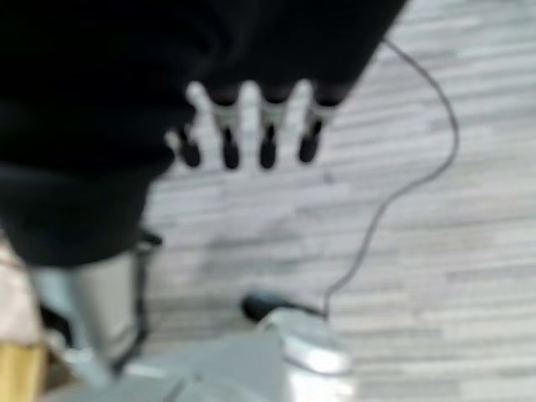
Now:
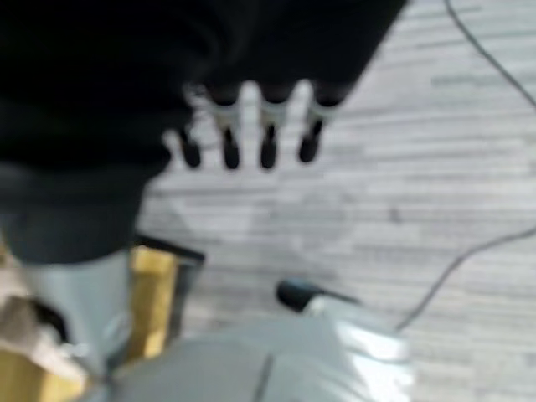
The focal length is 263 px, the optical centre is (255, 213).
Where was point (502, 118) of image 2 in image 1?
[402, 89]
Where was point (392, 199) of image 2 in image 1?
[325, 165]
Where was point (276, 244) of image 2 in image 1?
[230, 219]
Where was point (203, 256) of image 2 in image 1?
[160, 241]
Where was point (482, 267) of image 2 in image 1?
[402, 209]
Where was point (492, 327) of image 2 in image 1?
[416, 256]
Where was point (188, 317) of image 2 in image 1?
[151, 302]
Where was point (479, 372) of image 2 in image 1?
[412, 294]
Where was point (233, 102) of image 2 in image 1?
on the gripper
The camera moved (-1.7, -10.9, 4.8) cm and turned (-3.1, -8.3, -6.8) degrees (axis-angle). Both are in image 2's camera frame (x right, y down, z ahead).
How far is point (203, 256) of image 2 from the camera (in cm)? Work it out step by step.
Same point in image 1: (160, 241)
Lens distortion: small
Without the rotation = (160, 241) rotated by (3.1, 8.3, 6.8) degrees = (200, 217)
Disparity in y = 217 - 256 = -39 px
Pixels from centre = 217 - 213 = 4 px
Depth = (focal length · move down - pixels from centre · move ahead) / disparity = (263 · (-10.9) - 4 · 4.8) / (-39) = (-2866.7 - 19.2) / (-39) = -2885.9 / (-39) = 74.0 cm
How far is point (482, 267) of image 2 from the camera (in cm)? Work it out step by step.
Same point in image 1: (402, 209)
Lens distortion: small
Without the rotation = (402, 209) rotated by (3.1, 8.3, 6.8) degrees = (457, 215)
Disparity in y = 215 - 267 = -52 px
Pixels from centre = 215 - 213 = 2 px
Depth = (focal length · move down - pixels from centre · move ahead) / disparity = (263 · (-10.9) - 2 · 4.8) / (-52) = (-2866.7 - 9.6) / (-52) = -2876.3 / (-52) = 55.3 cm
